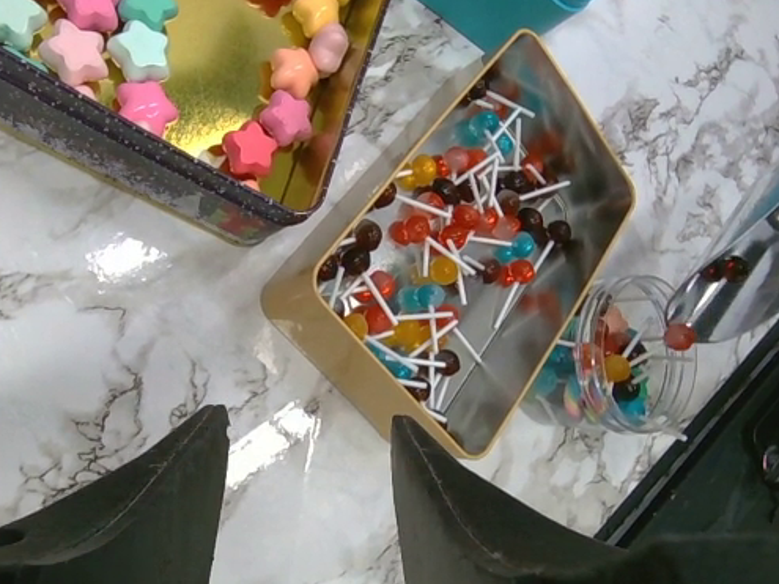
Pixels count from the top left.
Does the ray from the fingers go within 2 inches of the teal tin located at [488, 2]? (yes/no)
no

